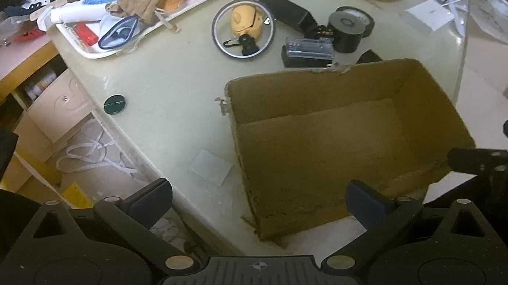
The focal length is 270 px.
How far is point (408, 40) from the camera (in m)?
0.446
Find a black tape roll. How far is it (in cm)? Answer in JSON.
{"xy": [347, 29], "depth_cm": 37.5}
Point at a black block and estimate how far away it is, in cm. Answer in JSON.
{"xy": [286, 11], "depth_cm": 37.7}
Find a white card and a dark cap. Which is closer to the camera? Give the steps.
White card: pixel (211, 167), depth ≈ 27.9 cm
Dark cap: pixel (114, 105), depth ≈ 31.2 cm
Compare the depths: 27.9 < 31.2
Closer to the camera: white card
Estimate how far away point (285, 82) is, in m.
0.270
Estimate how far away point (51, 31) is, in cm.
41.4
